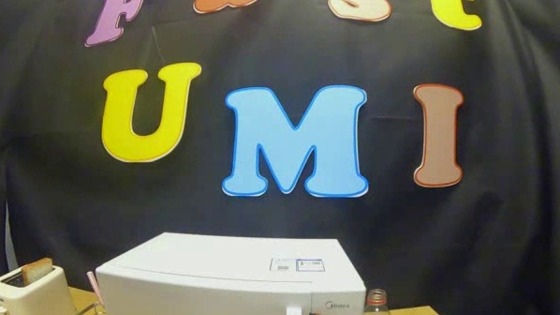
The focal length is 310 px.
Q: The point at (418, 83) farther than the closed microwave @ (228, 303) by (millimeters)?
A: 363
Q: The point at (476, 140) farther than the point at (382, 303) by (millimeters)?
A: 311
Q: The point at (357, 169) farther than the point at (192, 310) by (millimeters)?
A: 346
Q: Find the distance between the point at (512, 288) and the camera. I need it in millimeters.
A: 562
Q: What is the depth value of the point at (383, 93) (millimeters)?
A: 714
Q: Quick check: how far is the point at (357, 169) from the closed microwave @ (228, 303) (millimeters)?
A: 465
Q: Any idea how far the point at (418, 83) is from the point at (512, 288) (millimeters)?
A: 674
